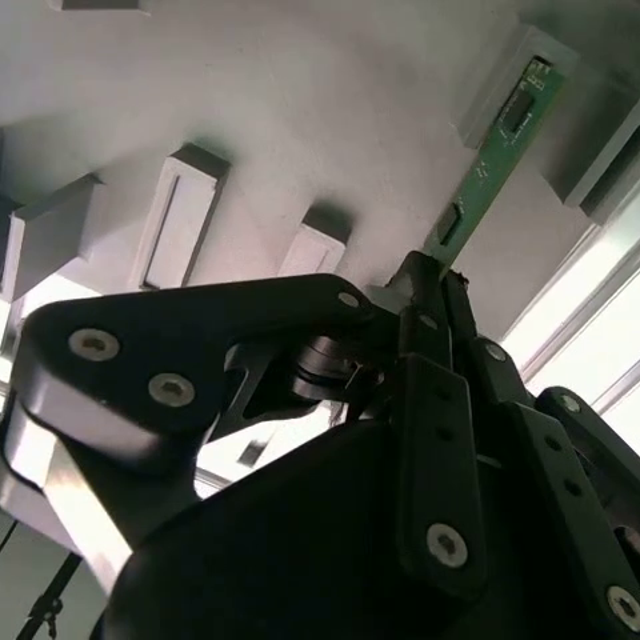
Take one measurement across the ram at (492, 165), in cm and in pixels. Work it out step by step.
Real size ≈ 6.2 cm
Opposite edges: (439, 260), (550, 63)
Size in the image = √((550 − 439)² + (260 − 63)²) = 226 px
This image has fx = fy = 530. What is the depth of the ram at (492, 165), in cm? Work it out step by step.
Distance = focal length × real size ÷ size in the image = 530 × 6.2 ÷ 226 = 14.5 cm
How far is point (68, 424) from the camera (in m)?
0.07
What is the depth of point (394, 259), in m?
0.20
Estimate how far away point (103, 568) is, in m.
0.07
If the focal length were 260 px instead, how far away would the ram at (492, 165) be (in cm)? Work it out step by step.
Distance = focal length × real size ÷ size in the image = 260 × 6.2 ÷ 226 = 7.1 cm
